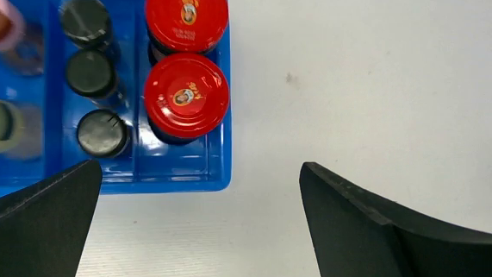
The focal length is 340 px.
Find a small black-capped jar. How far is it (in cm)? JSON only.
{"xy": [90, 73], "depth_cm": 27.7}
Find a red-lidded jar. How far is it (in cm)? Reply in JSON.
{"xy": [186, 92], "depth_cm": 25.4}
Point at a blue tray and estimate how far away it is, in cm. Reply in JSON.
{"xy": [156, 166], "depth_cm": 38.2}
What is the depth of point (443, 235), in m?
0.067
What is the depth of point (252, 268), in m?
0.393
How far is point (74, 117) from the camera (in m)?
0.374
